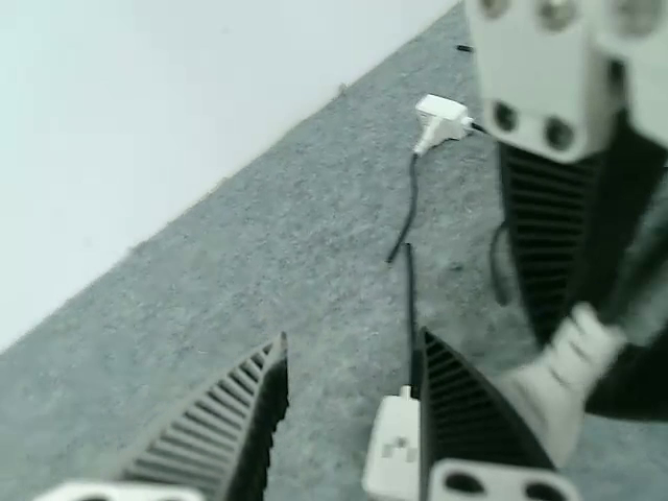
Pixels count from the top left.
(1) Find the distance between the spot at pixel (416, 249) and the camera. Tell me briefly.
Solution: Seen from the camera, the spot at pixel (416, 249) lies at a depth of 0.319m.
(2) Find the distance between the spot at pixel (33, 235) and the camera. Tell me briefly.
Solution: Seen from the camera, the spot at pixel (33, 235) lies at a depth of 0.439m.
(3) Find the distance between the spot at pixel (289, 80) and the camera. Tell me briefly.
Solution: Seen from the camera, the spot at pixel (289, 80) lies at a depth of 0.551m.
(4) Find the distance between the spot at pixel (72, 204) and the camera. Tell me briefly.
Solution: Seen from the camera, the spot at pixel (72, 204) lies at a depth of 0.452m.
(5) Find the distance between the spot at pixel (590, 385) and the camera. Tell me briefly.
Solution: Seen from the camera, the spot at pixel (590, 385) lies at a depth of 0.097m.
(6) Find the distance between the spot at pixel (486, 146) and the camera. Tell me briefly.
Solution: Seen from the camera, the spot at pixel (486, 146) lies at a depth of 0.364m.
